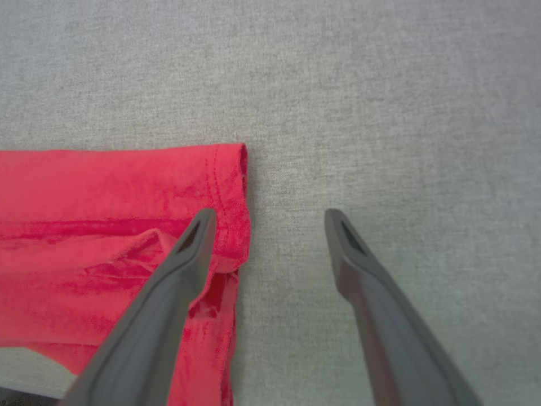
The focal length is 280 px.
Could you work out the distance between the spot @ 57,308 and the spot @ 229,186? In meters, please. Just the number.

0.120

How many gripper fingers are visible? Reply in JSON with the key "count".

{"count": 2}

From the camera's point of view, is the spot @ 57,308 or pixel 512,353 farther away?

spot @ 57,308

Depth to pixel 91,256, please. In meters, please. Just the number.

0.145

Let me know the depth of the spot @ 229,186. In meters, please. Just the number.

0.133

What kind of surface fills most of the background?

It is a plain grey surface with a woven, fabric-like texture.

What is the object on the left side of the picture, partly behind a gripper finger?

It is a piece of red cloth with stitched edges, possibly a garment.

